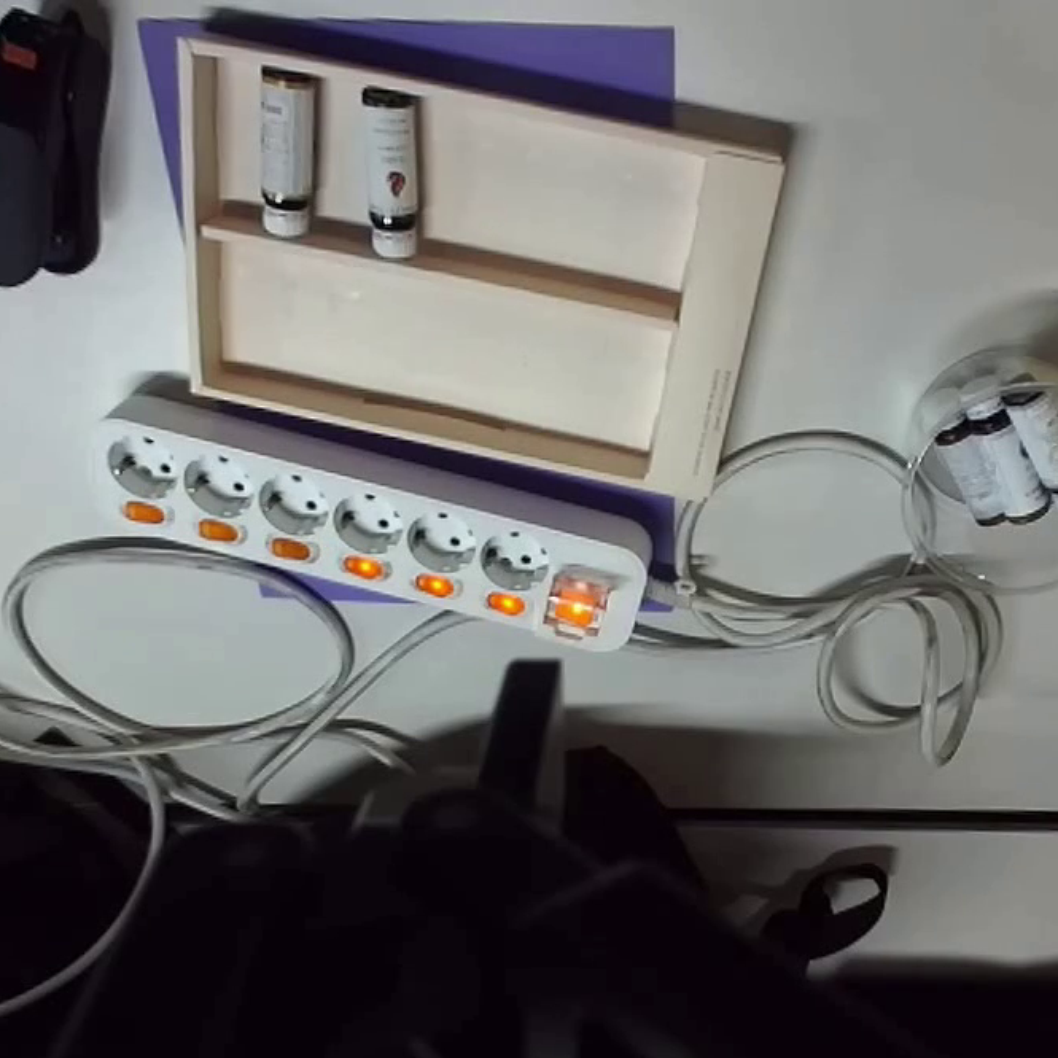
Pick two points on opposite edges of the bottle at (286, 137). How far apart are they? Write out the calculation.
Actual size: about 8.0 cm
Edge pixels: (285, 236), (288, 72)
Apparent size = sqrt((288 - 285)^2 + (236 - 72)^2) = 164 px
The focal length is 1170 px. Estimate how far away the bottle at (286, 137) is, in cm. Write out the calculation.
Depth = focal length * actual size / apparent size = 1170 * 8.0 / 164 = 57.1 cm
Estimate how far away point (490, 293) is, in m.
0.61
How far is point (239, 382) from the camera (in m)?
0.67
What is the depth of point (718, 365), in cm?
61.7
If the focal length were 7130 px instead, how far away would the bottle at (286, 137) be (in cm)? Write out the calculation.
Depth = focal length * actual size / apparent size = 7130 * 8.0 / 164 = 347.8 cm
